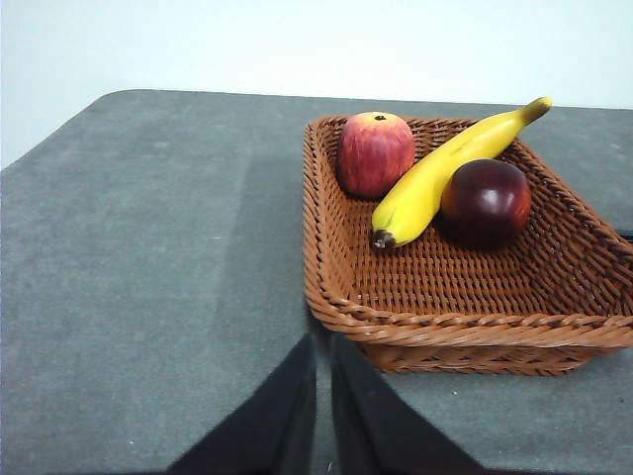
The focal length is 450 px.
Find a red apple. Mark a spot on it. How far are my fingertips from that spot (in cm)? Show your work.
Where the fingertips would meet: at (327, 345), depth ≈ 12.3 cm
Red apple: at (376, 152), depth ≈ 37.0 cm
Forward = object depth − fingertip depth = 37.0 − 12.3 = 24.7 cm
Right of the fingertips ≈ 4.2 cm
Down from the fingertips ≈ -10.0 cm
Total distance = √(forward² + right² + down²) = √(24.7² + 4.2² + (-10.0)²) = 27.0 cm
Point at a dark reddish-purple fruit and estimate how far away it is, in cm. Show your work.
Pixel: (486, 202)
Edge pixels: (486, 159), (486, 248)
Size in pixels = 248 − 159 = 89 px
True size ≈ 6.6 cm
Distance from the camera = focal length × true size / size in pixels = 450 × 6.6 / 89 = 33.4 cm
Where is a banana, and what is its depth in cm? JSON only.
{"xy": [435, 177], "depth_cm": 35.7}
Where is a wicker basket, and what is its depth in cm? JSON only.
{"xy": [445, 328], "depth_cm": 20.7}
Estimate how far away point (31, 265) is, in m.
0.32
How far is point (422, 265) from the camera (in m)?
0.33
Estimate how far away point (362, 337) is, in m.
0.21
